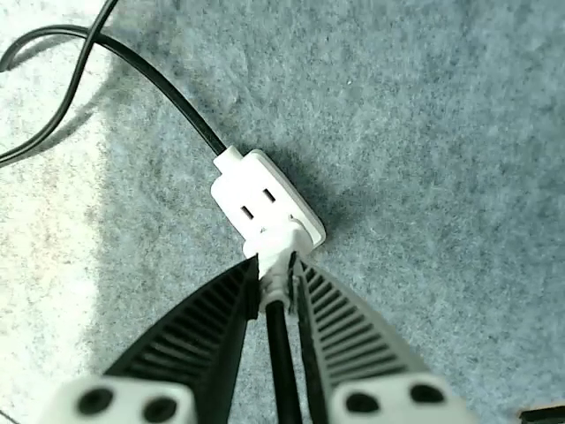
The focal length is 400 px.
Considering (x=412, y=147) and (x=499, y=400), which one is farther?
(x=499, y=400)

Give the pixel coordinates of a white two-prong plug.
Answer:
[287,240]

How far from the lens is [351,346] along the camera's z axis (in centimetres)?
9.0

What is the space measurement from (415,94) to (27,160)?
7.29 inches

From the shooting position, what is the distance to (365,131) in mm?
172

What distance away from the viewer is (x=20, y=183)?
203 millimetres

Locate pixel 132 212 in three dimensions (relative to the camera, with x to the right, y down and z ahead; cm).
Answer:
(-7.5, 0.0, 20.0)

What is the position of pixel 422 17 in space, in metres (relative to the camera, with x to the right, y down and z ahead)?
(0.054, -0.075, 0.154)

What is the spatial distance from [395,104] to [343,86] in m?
0.023

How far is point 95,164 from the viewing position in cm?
19.3

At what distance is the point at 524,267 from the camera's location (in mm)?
185

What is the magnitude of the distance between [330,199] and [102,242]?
0.121 meters

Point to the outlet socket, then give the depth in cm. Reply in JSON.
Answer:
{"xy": [261, 199], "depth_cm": 16.5}

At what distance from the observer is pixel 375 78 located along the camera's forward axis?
16.4 centimetres

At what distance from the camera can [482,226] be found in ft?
0.593

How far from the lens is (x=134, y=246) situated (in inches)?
8.14

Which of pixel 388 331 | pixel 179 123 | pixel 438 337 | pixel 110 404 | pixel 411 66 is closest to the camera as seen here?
pixel 110 404

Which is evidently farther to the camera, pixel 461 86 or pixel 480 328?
pixel 480 328

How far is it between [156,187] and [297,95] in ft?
0.265
